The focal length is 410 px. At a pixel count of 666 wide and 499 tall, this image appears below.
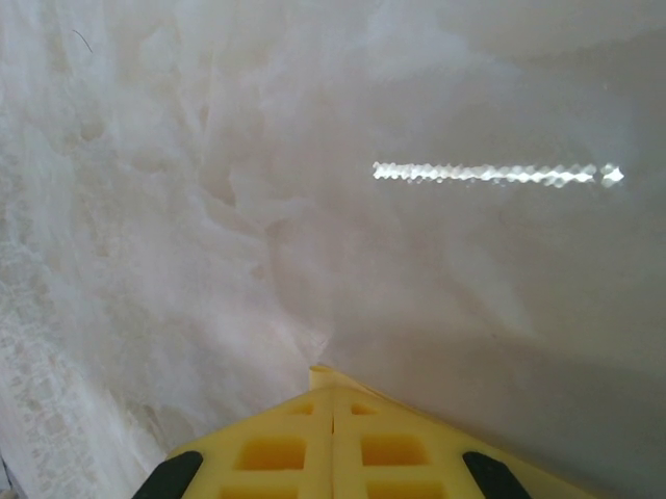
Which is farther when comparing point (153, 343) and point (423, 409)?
point (153, 343)

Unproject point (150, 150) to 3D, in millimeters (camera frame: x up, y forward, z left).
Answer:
(30, 119, 53)

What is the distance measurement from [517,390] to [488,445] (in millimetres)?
13

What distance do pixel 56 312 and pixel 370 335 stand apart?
210 mm

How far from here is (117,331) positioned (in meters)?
0.170

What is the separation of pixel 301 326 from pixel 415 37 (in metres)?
0.063

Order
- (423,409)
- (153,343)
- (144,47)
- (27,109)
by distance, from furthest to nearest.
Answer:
(27,109) → (153,343) → (144,47) → (423,409)

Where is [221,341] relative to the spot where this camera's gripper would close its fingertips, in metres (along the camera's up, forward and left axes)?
(0.010, 0.026, 0.033)

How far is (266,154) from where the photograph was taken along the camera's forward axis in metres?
0.089

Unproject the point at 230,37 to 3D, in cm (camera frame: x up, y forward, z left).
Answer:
(4.6, 8.7, 2.2)

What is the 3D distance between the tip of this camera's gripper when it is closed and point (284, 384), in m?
0.018

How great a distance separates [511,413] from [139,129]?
11.9 centimetres

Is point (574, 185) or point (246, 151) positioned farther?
point (246, 151)

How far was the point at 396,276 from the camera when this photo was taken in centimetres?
7.5

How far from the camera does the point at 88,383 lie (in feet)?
0.699

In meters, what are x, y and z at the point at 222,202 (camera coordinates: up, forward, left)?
(0.013, 0.103, 0.028)

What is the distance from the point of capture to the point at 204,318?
0.400 ft

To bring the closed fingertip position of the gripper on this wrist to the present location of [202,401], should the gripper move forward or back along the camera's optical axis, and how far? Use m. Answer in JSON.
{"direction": "forward", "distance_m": 0.043}

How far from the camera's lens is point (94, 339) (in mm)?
190

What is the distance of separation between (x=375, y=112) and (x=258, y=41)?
32 millimetres

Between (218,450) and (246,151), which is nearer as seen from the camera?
(218,450)

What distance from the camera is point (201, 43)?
0.093 metres

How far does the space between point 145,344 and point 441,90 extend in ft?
0.462

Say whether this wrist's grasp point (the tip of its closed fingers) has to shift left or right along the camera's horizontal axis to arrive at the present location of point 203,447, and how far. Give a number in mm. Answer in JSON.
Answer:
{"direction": "left", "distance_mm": 22}

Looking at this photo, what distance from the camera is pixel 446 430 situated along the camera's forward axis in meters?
0.070

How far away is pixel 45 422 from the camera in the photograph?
310 millimetres

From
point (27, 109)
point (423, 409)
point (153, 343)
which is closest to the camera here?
point (423, 409)
